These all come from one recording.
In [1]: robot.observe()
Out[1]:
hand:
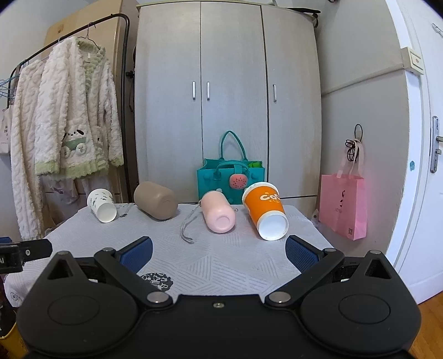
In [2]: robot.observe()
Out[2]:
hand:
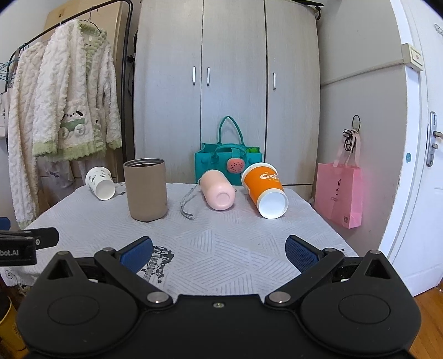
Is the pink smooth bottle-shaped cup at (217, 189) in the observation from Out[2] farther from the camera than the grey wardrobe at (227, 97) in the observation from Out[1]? no
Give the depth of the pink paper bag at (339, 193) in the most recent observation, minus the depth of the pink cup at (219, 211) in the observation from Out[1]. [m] 0.433
